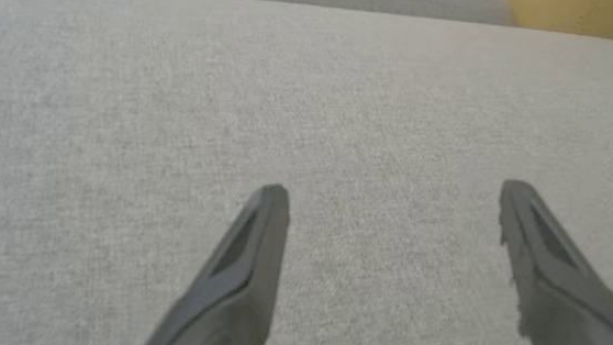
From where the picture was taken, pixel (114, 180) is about 19.5 centimetres away.
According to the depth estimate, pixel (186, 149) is 21.2 centimetres from the camera.
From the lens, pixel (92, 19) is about 28.5 centimetres away.
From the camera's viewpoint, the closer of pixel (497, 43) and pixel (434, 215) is pixel (434, 215).
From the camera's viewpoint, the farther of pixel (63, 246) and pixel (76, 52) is pixel (76, 52).
